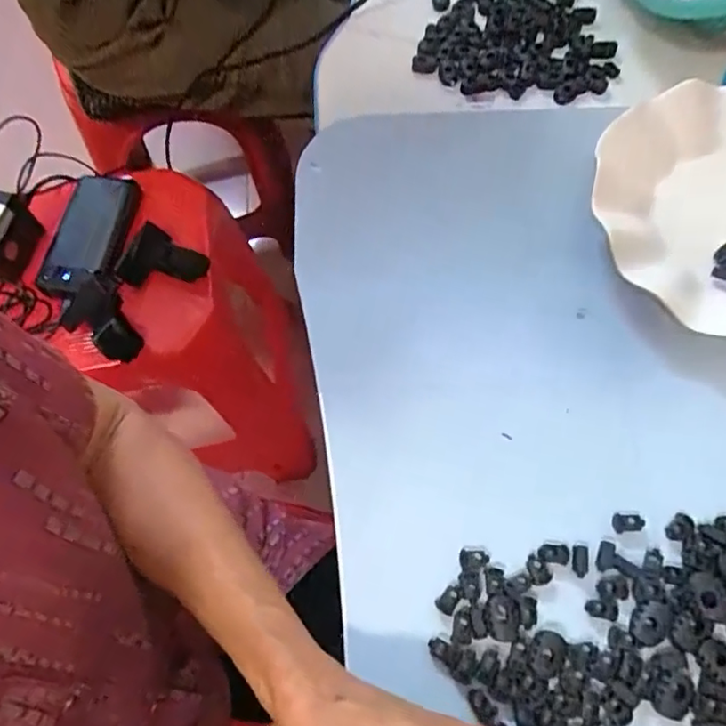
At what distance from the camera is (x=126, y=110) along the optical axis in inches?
31.24

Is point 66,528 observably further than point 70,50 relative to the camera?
No

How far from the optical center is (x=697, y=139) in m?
0.388

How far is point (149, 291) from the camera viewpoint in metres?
0.658

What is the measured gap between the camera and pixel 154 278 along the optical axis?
0.657m

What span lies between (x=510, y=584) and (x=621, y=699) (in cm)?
7.1

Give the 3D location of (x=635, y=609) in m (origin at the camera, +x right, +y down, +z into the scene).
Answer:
(0.138, 0.125, 0.302)

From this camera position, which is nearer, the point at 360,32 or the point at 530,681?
the point at 530,681

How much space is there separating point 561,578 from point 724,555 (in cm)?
8.6

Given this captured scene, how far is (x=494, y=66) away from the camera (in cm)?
54.1

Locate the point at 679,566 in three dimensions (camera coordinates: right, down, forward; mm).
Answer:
(166, 107, 312)

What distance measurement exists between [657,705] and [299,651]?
0.174 m

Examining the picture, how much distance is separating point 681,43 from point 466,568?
0.504m

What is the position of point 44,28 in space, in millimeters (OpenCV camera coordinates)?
(-391, -411, 730)

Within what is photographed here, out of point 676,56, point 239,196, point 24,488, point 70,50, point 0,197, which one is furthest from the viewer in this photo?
point 239,196

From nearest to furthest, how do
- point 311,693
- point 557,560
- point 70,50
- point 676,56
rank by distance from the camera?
point 311,693 → point 557,560 → point 676,56 → point 70,50

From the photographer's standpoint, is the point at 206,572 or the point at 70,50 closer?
the point at 206,572

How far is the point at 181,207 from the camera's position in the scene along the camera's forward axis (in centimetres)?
72.5

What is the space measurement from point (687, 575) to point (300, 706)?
0.656 ft

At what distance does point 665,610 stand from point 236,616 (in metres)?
0.215

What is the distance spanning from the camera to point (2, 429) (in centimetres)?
26.6

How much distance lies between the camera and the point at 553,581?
1.014 ft

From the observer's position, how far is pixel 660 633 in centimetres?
29.7
